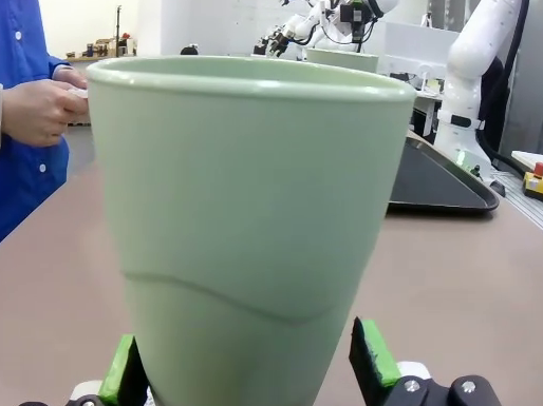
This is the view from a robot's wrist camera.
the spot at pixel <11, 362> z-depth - 172 mm
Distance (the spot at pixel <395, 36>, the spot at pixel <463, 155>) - 1727 mm
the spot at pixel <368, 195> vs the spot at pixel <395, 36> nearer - the spot at pixel <368, 195>
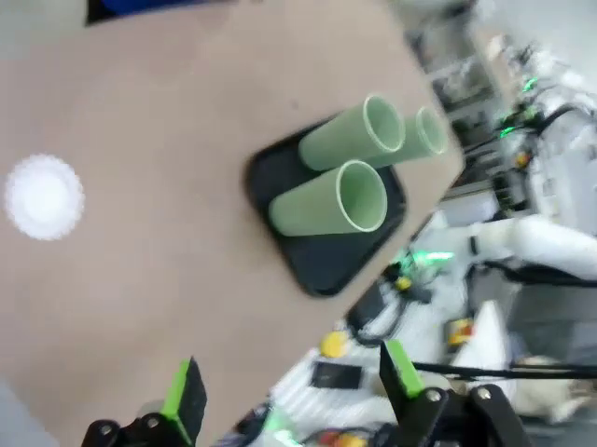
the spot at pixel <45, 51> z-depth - 303 mm
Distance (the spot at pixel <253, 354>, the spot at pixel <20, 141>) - 420 mm
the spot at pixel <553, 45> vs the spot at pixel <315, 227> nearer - the spot at pixel <315, 227>
